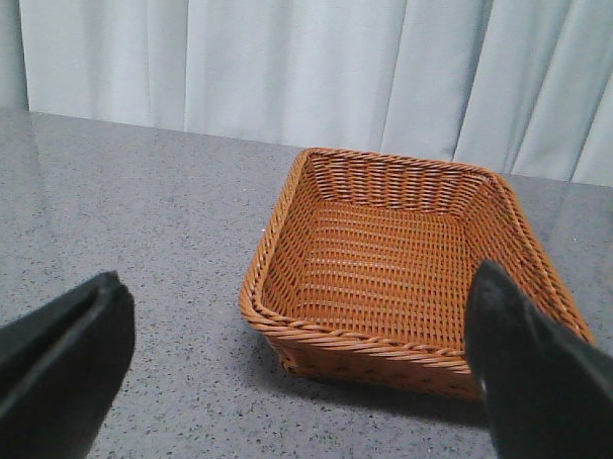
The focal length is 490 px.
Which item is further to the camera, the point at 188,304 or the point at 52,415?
the point at 188,304

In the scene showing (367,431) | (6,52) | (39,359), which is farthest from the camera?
(6,52)

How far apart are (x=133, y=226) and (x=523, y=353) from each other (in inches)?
19.71

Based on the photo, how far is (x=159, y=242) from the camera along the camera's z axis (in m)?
0.51

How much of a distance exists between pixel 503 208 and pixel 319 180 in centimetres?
20.9

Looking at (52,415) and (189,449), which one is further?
(189,449)

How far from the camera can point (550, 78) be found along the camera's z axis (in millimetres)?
701

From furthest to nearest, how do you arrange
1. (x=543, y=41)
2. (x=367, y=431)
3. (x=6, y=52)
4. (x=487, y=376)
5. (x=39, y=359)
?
(x=6, y=52) → (x=543, y=41) → (x=367, y=431) → (x=487, y=376) → (x=39, y=359)

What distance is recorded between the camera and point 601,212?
0.68m

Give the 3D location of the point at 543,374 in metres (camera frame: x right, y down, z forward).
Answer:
(0.037, 0.023, 0.079)

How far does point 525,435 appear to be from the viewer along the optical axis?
0.273 ft

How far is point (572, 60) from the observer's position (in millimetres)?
687

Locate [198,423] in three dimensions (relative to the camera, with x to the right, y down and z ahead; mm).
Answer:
(-70, 125, 332)

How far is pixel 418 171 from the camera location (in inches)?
23.25

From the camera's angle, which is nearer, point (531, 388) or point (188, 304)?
point (531, 388)

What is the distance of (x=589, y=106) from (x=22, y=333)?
0.82 meters

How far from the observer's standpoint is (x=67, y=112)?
0.80 m

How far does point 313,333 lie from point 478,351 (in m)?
0.23

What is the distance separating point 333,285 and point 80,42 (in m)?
0.56

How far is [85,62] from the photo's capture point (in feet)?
2.47

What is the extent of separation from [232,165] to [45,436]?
638 mm

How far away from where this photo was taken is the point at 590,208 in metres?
0.68

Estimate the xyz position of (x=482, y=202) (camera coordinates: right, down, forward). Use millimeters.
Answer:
(200, -31, 564)
